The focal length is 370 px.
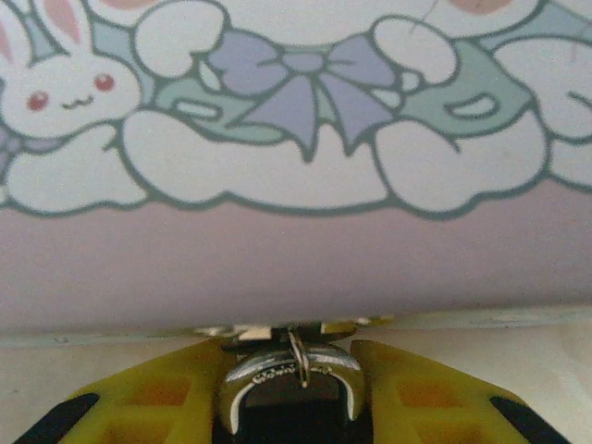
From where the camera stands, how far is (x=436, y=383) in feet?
0.222

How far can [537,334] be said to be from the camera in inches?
4.07

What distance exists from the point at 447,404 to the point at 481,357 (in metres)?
0.047

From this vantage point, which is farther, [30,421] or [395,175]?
[30,421]

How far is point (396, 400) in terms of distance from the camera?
0.209 ft

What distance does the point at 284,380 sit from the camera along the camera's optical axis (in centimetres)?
6.9

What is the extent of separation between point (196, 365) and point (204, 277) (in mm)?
39

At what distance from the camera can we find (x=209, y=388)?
0.228 feet

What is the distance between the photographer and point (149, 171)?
46mm

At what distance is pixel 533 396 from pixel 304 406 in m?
0.071

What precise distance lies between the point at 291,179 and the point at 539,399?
10.0 cm

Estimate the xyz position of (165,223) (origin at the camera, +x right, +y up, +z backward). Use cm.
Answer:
(-1.6, 0.0, -4.5)

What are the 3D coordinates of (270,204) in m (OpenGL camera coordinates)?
(-0.002, 0.002, -0.045)

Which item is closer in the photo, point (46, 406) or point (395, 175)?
point (395, 175)

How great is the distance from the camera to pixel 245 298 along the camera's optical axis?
1.76 inches

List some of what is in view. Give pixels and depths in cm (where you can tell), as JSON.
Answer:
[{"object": "small brassy clasp", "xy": [245, 329]}, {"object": "padlock", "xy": [282, 407], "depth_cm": 7.0}, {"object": "silvery shackle", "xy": [264, 373], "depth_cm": 6.7}]

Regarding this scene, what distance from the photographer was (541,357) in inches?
3.98

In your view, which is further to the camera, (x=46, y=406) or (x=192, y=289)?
(x=46, y=406)
